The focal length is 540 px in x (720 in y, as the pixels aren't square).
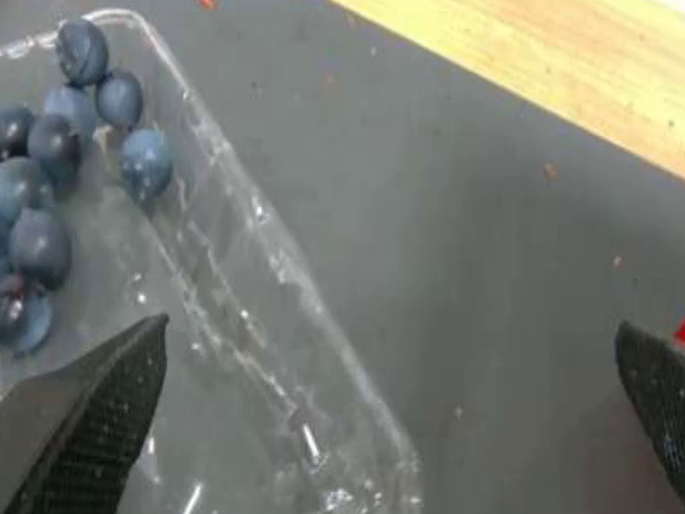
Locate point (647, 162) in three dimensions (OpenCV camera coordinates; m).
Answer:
(0.188, -0.043, 0.333)

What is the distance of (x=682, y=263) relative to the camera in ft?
0.94

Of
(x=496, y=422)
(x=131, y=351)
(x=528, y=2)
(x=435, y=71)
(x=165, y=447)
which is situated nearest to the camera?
(x=131, y=351)

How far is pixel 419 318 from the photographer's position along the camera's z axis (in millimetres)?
226

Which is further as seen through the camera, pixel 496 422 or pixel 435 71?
pixel 435 71

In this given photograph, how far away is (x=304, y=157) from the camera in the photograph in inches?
10.50

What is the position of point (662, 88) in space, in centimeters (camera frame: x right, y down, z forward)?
(23.2, -9.1, 39.5)

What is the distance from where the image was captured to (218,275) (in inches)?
8.51

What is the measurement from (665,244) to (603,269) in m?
0.05

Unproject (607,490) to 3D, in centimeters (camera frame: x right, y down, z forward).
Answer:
(10.1, 6.7, 20.0)

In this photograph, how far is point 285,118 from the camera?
0.916ft

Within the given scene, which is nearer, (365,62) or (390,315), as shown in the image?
(390,315)

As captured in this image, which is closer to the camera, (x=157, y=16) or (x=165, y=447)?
(x=165, y=447)

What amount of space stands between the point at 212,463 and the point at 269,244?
0.08m

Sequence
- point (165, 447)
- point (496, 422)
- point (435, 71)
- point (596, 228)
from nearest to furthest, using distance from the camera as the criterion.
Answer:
1. point (165, 447)
2. point (496, 422)
3. point (596, 228)
4. point (435, 71)

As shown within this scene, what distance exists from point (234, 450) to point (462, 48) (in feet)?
0.86

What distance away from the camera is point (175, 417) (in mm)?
180

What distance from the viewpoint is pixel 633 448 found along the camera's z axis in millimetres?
213

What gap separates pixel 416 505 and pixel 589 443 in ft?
0.26

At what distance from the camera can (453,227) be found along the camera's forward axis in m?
0.26

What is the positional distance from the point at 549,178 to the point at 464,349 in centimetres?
11.9

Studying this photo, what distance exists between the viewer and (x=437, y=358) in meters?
0.22

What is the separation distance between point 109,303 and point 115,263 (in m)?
0.01
